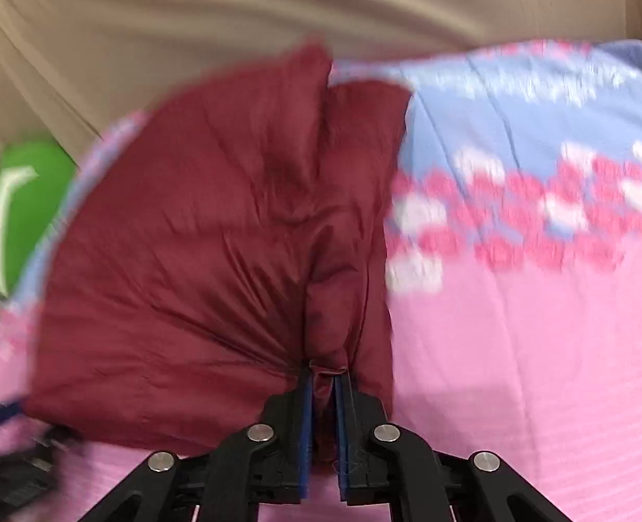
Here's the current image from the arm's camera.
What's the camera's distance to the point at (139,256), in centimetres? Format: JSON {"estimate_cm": 17.7}
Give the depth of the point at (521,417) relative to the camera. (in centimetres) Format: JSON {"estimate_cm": 9.6}
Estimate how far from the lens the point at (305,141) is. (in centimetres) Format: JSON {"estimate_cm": 17.8}
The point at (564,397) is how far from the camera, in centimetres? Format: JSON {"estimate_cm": 9.3}
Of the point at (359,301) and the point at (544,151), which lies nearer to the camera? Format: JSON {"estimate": "point at (359,301)"}
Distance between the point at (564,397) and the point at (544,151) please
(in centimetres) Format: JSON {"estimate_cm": 18.3}
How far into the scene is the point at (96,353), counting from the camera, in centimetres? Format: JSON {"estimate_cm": 14.8}
